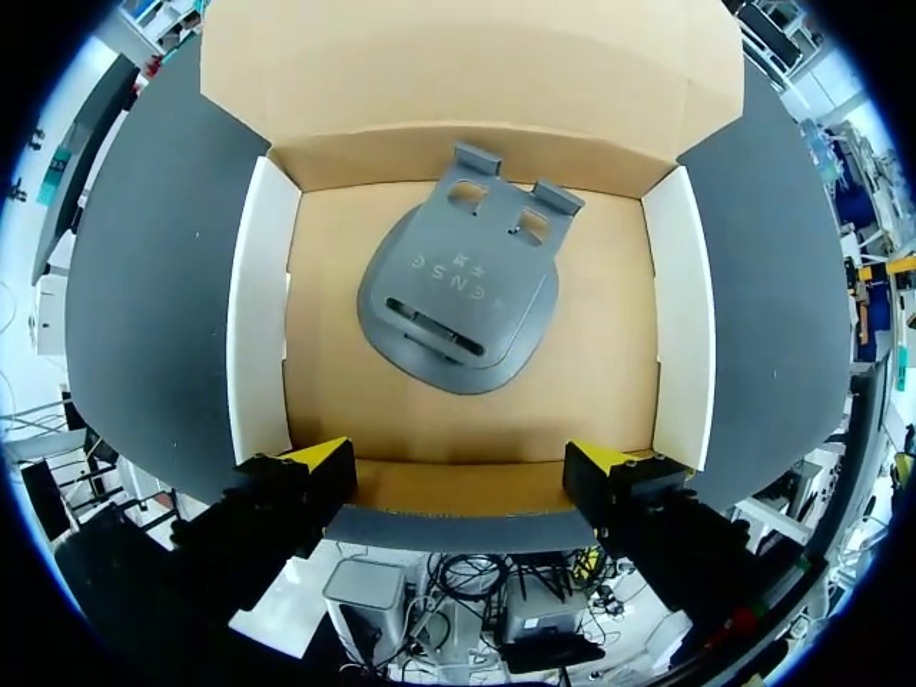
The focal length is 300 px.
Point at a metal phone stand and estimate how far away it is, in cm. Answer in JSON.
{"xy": [454, 295], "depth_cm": 11.0}
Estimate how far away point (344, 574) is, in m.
0.670
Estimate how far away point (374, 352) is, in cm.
12.9
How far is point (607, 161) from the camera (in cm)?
11.0
